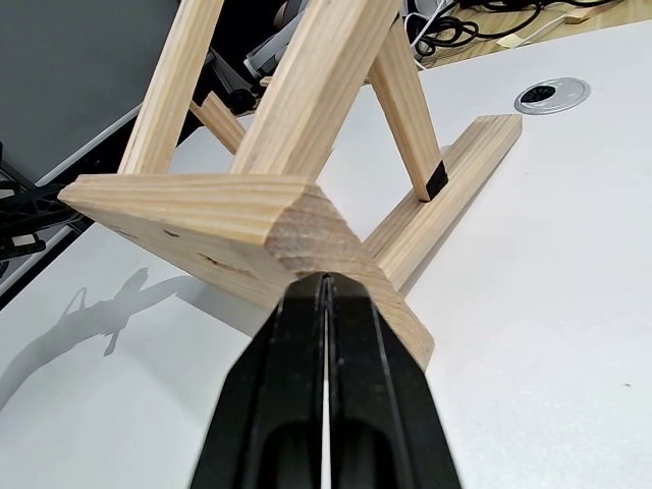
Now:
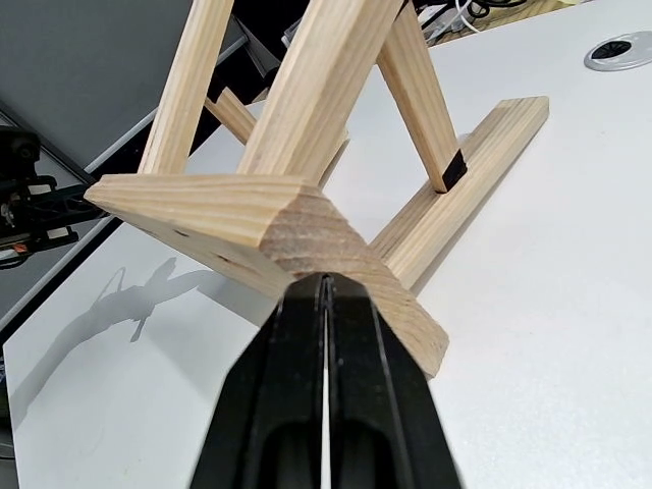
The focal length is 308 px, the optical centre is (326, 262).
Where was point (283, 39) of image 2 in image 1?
[245, 62]
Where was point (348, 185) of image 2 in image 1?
hidden
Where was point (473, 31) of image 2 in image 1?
[421, 68]
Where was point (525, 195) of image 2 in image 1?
[461, 232]
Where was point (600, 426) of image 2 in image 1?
[520, 471]
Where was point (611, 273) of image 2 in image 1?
[533, 313]
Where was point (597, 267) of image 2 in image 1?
[521, 307]
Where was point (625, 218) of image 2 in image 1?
[547, 259]
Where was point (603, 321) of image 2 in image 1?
[525, 362]
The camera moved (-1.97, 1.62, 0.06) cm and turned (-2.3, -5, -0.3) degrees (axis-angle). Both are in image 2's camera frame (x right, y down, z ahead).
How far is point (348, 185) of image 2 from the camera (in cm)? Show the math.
Same point in image 1: hidden, so can't triangulate
Depth ≈ 32.6 cm
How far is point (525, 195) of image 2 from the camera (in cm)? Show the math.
Same point in image 1: (461, 232)
Lens distortion: small
With the camera's turn undone = (461, 232) rotated by (2.3, 5, 0.3) degrees = (495, 219)
Shift in x = 495 − 525 = -30 px
Pixels from centre = 495 − 326 = 169 px
Depth = (focal length × move right − pixels from centre × move ahead) ÷ shift = (308 × (-1.97) − 169 × 0.06) ÷ (-30) = (-606.76 − 10.14) ÷ (-30) = -616.9 ÷ (-30) = 20.6 cm
